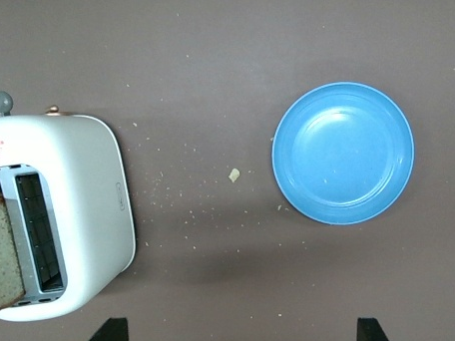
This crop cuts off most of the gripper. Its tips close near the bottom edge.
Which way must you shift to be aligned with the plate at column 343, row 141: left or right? Going by the photo, right.
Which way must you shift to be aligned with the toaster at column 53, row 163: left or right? Going by the photo, left.
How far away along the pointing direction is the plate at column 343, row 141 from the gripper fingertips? Roughly 39.2 centimetres.
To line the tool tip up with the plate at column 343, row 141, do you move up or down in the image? Shift up.
